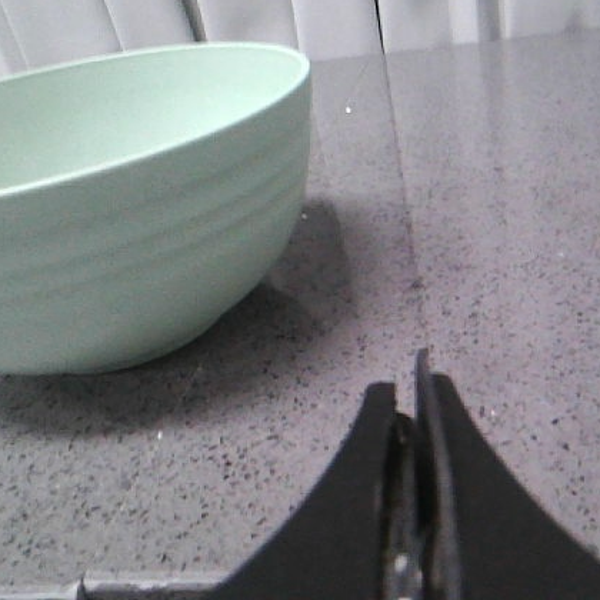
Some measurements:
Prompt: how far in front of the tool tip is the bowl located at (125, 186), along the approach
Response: 0.098 m.

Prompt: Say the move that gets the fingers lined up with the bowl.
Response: Left 0.083 m, then up 0.014 m.

